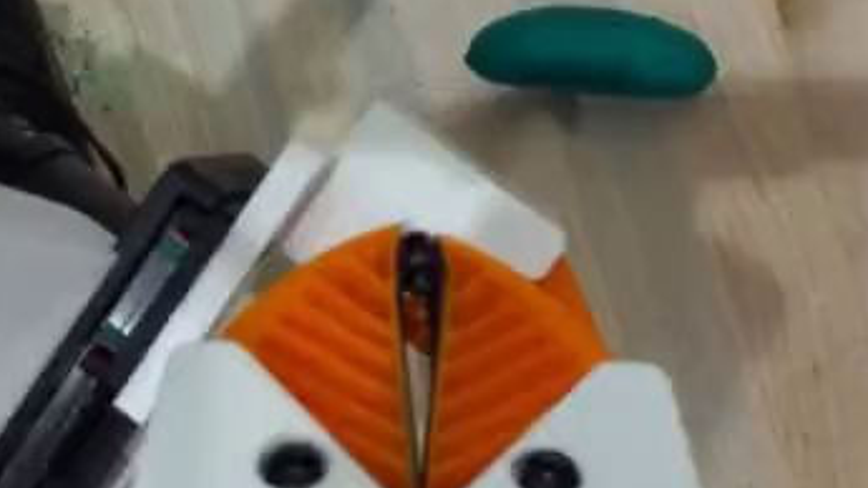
max dimension of the vegetable = 3.5 inches.
gripper opening for the vegetable = 1.3 inches.
